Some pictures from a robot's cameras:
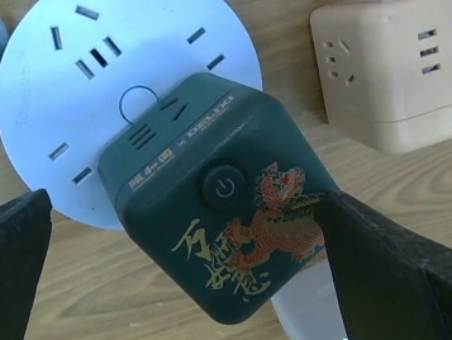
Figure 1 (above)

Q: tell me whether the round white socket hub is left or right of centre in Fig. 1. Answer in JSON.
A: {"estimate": "left"}
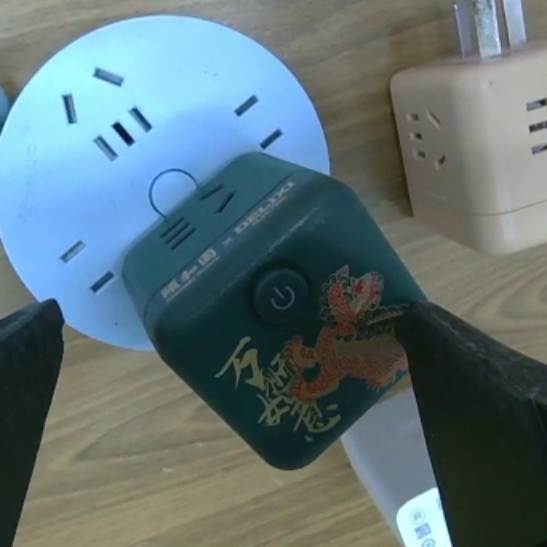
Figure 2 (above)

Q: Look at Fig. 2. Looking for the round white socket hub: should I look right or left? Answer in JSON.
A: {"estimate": "left"}
